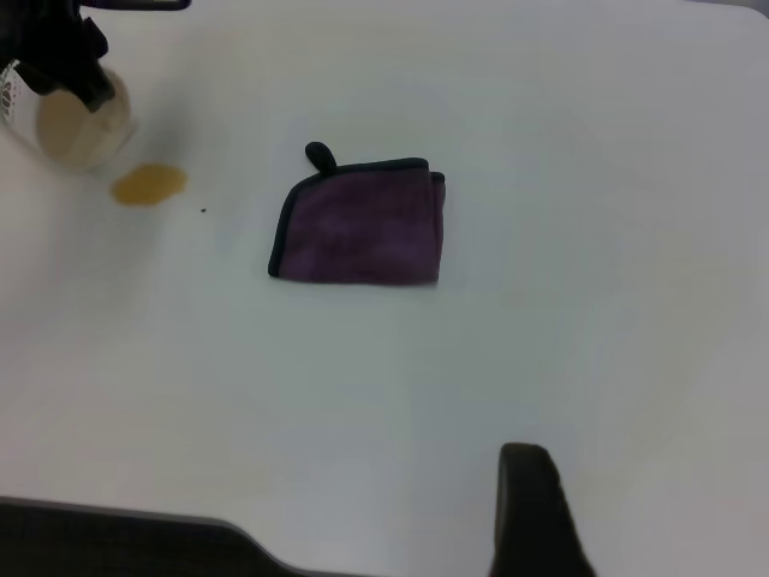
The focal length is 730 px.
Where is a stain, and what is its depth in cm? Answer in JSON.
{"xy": [150, 183], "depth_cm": 61.1}
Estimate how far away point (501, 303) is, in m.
0.55
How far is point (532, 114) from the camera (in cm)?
66.0
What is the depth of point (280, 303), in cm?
55.0
